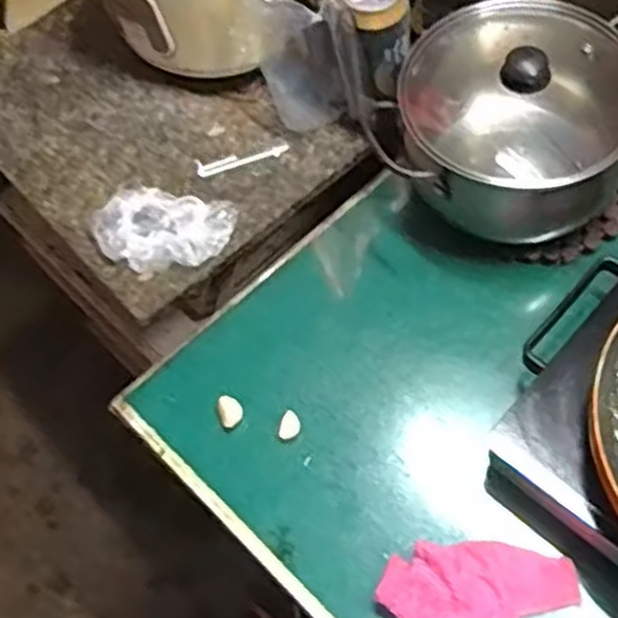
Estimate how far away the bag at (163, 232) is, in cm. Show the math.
Edges: (90, 221), (225, 248)
Real size: about 14.5 cm
Apparent size = sqrt((225 - 90)^2 + (248 - 221)^2) = 138 px
Focal length: about 790 px
Distance = focal length * real size / apparent size = 790 * 14.5 / 138 = 83.0 cm
